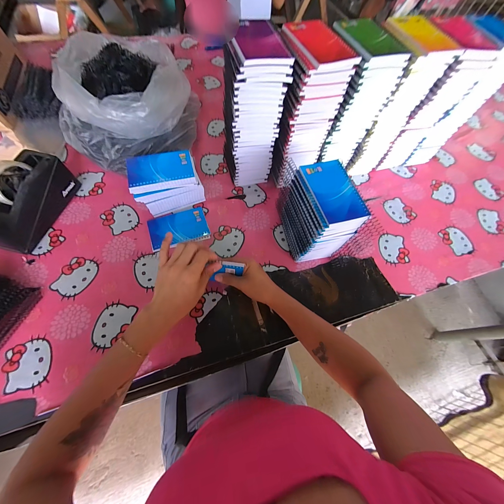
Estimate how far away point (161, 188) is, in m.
0.449
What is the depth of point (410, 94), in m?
0.460
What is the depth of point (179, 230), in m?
0.496
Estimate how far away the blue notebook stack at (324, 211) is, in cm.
44.4
